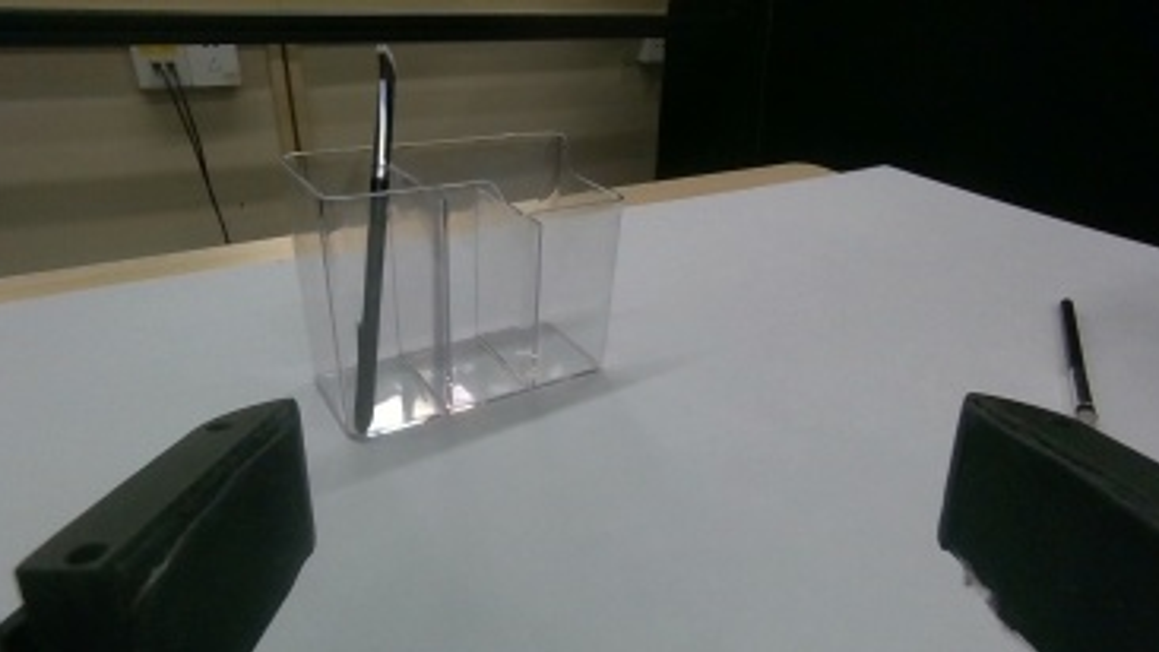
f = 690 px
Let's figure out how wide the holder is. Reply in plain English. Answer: To fit around the holder, the fingers should spread 0.130 m.
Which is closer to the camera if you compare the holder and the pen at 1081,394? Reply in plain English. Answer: Between the pen at 1081,394 and the holder, the nearer to the camera turns out to be the holder.
